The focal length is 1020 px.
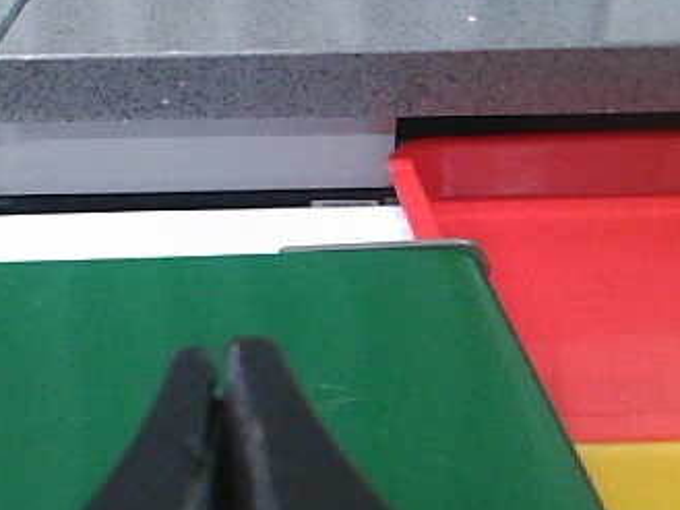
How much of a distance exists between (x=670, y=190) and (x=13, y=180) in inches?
14.28

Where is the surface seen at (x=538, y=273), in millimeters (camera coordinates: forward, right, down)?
(515, 95, 8)

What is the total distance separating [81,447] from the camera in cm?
29.4

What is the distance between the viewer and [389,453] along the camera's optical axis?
0.298m

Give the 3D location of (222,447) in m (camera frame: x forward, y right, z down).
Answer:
(0.092, -0.010, 0.017)

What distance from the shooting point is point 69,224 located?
547mm

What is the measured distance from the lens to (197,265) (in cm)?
38.1

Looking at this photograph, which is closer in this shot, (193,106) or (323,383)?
(323,383)

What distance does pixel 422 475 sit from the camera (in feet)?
0.955

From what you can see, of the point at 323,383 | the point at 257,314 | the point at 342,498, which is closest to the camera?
the point at 342,498

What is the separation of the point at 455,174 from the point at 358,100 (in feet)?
0.240

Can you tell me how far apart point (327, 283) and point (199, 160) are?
0.208 metres

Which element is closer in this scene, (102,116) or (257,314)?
(257,314)

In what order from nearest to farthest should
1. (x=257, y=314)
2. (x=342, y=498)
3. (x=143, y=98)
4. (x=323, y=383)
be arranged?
(x=342, y=498) < (x=323, y=383) < (x=257, y=314) < (x=143, y=98)

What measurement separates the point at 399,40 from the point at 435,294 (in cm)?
21.1

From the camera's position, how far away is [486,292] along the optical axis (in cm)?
37.3

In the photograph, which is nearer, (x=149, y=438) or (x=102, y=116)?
(x=149, y=438)

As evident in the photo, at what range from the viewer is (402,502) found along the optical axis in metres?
0.282

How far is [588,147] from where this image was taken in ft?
1.864

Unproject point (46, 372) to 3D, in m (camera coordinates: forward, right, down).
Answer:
(0.322, -0.093, 0.038)

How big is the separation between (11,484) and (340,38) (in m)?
0.328

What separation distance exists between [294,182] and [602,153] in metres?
0.167

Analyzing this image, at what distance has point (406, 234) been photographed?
548 millimetres
